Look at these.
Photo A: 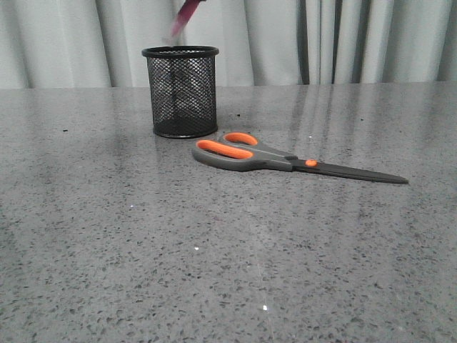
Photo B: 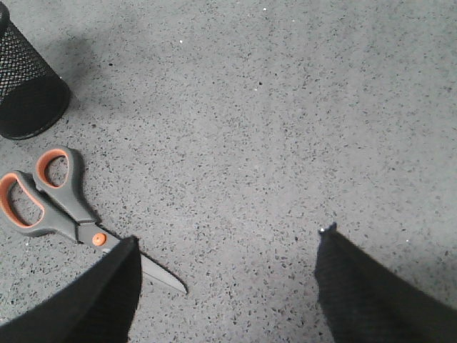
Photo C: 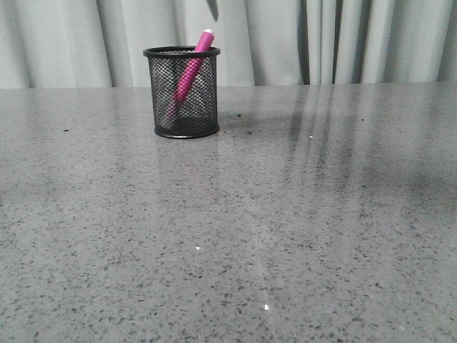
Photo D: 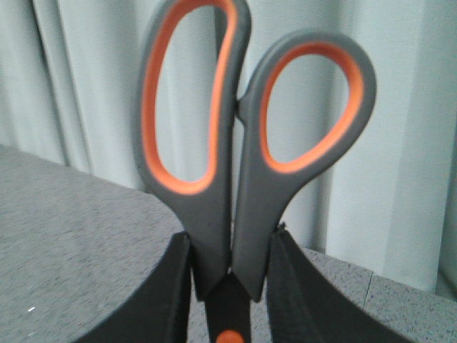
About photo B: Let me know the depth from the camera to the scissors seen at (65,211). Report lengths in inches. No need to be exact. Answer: 11in.
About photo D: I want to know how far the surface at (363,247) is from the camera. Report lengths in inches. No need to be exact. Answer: 17in.
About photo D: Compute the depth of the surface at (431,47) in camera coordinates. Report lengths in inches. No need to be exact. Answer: 12in.
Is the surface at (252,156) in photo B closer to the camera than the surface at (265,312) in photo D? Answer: Yep.
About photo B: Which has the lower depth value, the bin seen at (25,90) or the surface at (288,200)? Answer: The surface at (288,200).
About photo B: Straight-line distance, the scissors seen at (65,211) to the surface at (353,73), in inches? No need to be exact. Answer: 11in.
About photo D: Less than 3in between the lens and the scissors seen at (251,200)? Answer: Nope.
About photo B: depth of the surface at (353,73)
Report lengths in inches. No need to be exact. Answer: 12in.
